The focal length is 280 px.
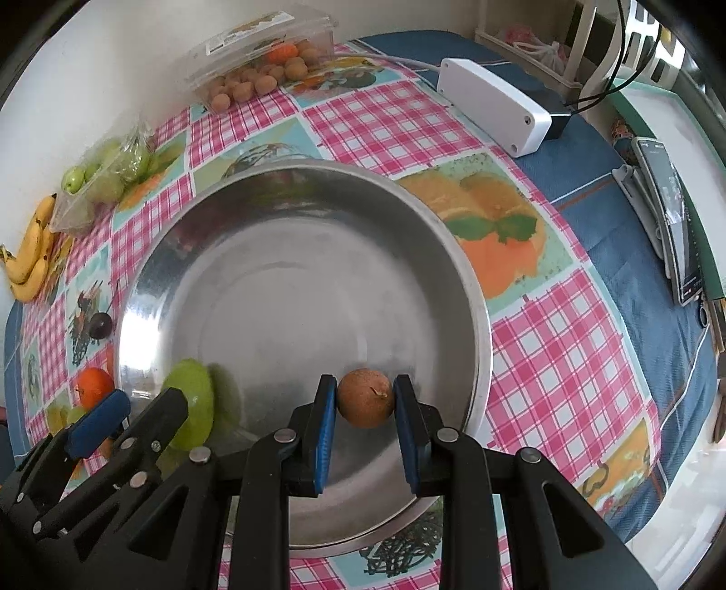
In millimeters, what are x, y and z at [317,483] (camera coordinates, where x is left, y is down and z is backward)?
(12, 47, -66)

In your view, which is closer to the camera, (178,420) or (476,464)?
(476,464)

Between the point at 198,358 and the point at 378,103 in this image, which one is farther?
the point at 378,103

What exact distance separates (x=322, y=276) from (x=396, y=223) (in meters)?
0.056

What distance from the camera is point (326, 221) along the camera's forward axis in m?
0.178

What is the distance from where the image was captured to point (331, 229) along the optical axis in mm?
179

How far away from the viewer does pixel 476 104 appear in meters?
0.183

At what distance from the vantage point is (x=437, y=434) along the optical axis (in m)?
0.079

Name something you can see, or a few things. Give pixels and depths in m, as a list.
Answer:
- small round brown fruit [365, 397]: 0.107 m
- white plastic box [492, 105]: 0.169 m

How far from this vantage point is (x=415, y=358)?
0.152 metres

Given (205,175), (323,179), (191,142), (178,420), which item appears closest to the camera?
(178,420)

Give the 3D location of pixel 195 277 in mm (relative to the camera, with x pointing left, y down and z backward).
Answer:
(123, -25, -179)

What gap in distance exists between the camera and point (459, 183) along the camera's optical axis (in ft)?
0.601

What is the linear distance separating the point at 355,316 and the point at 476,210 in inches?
4.46

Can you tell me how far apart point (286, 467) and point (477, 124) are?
284 mm

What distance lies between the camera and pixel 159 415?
9.4 cm

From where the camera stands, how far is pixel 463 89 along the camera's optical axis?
0.184m

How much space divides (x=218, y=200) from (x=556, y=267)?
24.1cm
